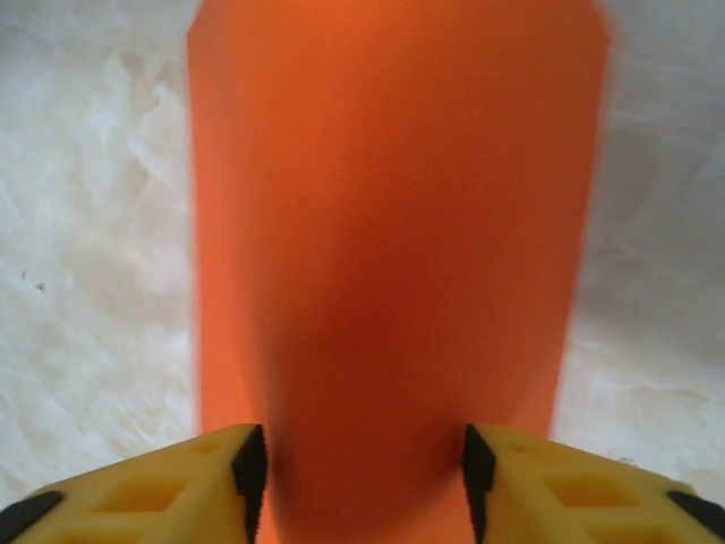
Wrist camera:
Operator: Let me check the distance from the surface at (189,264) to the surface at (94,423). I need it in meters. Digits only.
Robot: 0.094
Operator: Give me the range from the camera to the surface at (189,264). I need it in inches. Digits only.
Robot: 6.5
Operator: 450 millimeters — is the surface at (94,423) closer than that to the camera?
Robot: Yep.
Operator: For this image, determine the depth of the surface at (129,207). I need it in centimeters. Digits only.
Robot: 16.7
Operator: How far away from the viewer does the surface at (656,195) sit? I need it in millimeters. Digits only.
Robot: 118
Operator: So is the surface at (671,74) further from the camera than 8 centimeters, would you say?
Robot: Yep.
